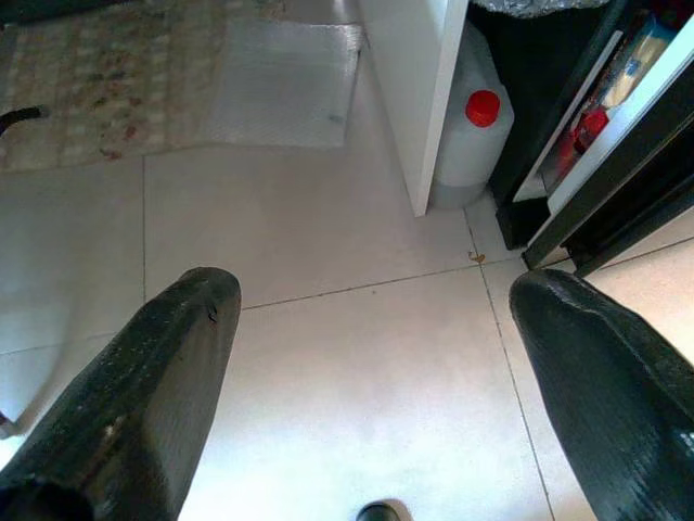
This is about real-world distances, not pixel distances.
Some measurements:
How long would a straight line from point (538, 303) to point (453, 36) be?
36.1 centimetres
Camera-to-point (538, 303) range?
9.2 centimetres
What's the spatial distance between point (72, 199) and point (486, 66)?
76.0 centimetres
From the viewpoint of this shot, is point (453, 36) under 54 centimetres away? (yes/no)
yes
Give me the direct distance from point (246, 505) to point (29, 403).
37.9 centimetres
